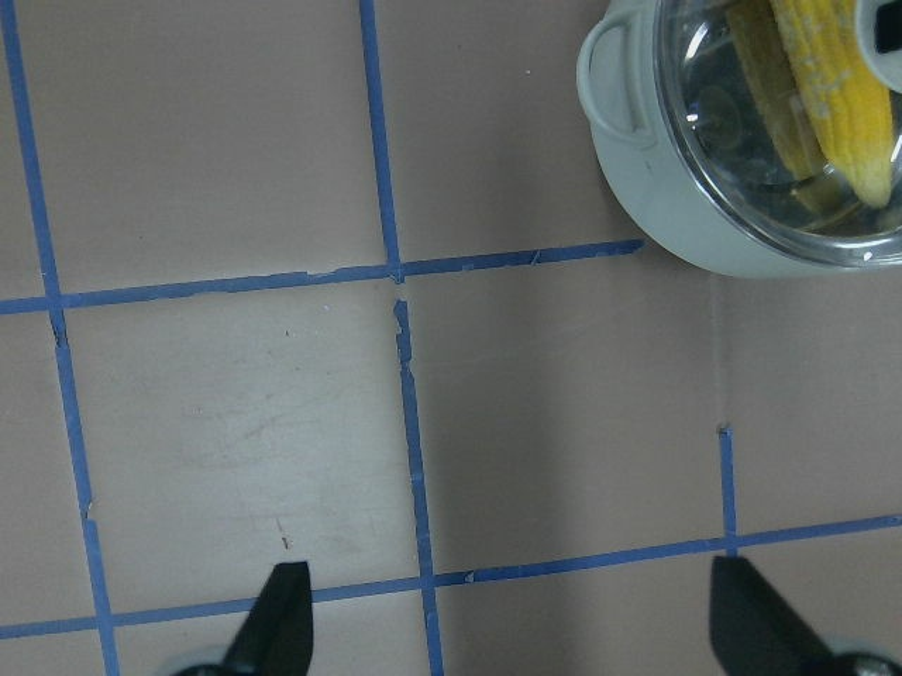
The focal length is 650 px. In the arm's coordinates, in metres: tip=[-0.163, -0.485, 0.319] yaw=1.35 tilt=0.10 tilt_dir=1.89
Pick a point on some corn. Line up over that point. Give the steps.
Corn: at (847, 102)
Where the gripper would land: (437, 392)
Offset right in the image ~ 0.248 m
Offset up in the image ~ 0.183 m
Image right, in the arm's axes = (cos(yaw), sin(yaw)) = (cos(1.35), sin(1.35)) = (0.219, 0.976)
Image up, in the arm's axes = (-sin(yaw), cos(yaw)) = (-0.976, 0.219)
Move = offset right * image right + offset up * image up = 0.248 * (0.219, 0.976) + 0.183 * (-0.976, 0.219) = (-0.124, 0.282) m
Goal = tip + move = (-0.163, -0.485) + (-0.124, 0.282) = (-0.287, -0.203) m
Length of the move = sqrt((-0.124)**2 + 0.282**2) = 0.308 m
Already lined up (within 0.02 m)? 0.308 >= 0.02, so no
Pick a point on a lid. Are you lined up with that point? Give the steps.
Lid: at (781, 113)
Where the gripper would land: (437, 392)
Offset right in the image ~ 0.232 m
Offset up in the image ~ 0.187 m
Image right, in the arm's axes = (cos(yaw), sin(yaw)) = (cos(1.35), sin(1.35)) = (0.219, 0.976)
Image up, in the arm's axes = (-sin(yaw), cos(yaw)) = (-0.976, 0.219)
Move = offset right * image right + offset up * image up = 0.232 * (0.219, 0.976) + 0.187 * (-0.976, 0.219) = (-0.132, 0.267) m
Goal = tip + move = (-0.163, -0.485) + (-0.132, 0.267) = (-0.295, -0.218) m
Length of the move = sqrt((-0.132)**2 + 0.267**2) = 0.298 m
Lined up (within 0.02 m)? 0.298 >= 0.02, so no
